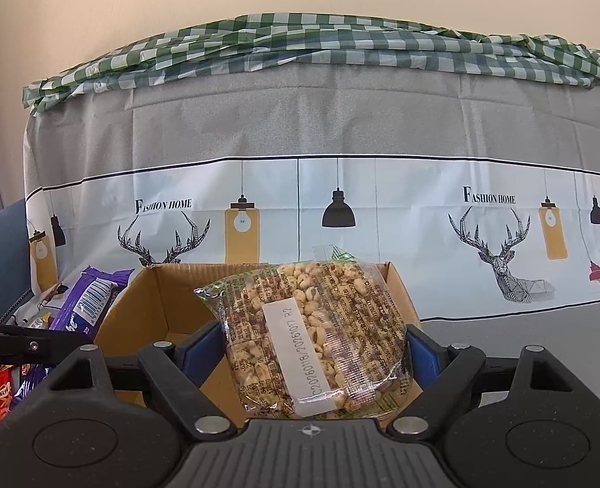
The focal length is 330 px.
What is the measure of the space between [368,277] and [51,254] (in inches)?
25.39

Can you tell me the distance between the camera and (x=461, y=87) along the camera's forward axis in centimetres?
54.7

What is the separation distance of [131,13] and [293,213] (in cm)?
65.7

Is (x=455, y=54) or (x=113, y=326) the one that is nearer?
(x=113, y=326)

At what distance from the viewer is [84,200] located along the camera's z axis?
22.29 inches

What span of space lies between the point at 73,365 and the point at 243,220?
1.675 ft

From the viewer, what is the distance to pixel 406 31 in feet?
1.734

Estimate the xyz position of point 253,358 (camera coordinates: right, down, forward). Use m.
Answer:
(-0.017, 0.040, 0.114)

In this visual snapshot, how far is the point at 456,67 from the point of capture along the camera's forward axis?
532mm

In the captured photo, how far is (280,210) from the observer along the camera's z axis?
577 mm

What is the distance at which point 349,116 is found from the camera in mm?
554

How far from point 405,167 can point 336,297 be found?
491mm

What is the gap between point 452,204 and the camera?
0.558m

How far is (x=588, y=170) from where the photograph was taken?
55.1 centimetres

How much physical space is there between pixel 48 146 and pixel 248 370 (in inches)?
27.69

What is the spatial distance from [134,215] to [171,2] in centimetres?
52.0

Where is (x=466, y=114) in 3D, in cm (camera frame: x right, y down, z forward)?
(31.6, -24.8, 55.2)

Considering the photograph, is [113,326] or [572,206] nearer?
[113,326]

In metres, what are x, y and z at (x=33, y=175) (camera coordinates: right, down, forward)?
(-0.534, -0.138, 0.505)

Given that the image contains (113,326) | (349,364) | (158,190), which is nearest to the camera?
(349,364)

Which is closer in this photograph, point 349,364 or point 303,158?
point 349,364

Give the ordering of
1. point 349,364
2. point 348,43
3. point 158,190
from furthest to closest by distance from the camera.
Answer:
point 158,190 → point 348,43 → point 349,364

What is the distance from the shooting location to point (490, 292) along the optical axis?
0.496 metres
